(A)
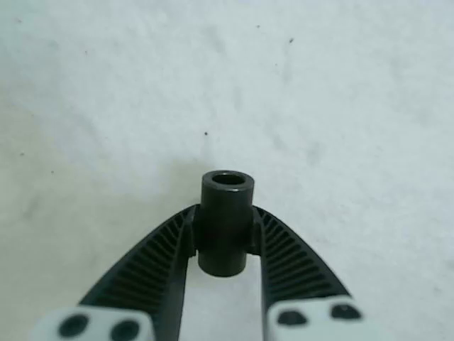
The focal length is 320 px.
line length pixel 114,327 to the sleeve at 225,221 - 5.3 cm
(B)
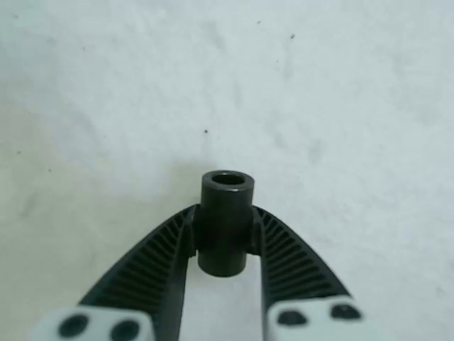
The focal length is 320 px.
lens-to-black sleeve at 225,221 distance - 11.3 cm
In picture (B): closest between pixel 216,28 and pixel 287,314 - Pixel 287,314
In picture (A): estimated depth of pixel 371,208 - 14.0 cm
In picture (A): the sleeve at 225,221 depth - 11.4 cm
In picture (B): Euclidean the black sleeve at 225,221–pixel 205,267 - 2.3 cm
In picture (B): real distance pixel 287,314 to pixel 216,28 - 10.6 cm
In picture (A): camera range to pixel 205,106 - 13.3 cm
